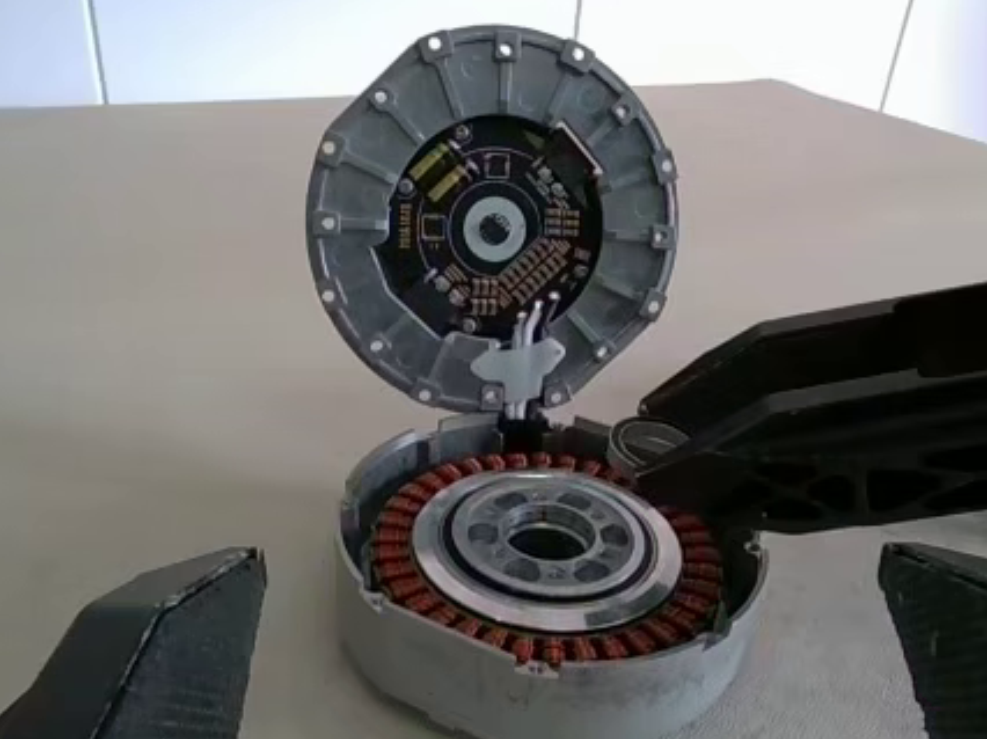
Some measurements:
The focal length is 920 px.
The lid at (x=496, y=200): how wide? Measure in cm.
around 7.9 centimetres
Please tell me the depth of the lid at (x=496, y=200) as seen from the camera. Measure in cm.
around 19.6 centimetres
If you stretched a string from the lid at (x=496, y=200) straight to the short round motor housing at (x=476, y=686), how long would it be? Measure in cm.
around 10.2 centimetres
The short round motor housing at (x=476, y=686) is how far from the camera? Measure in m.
around 0.169 metres
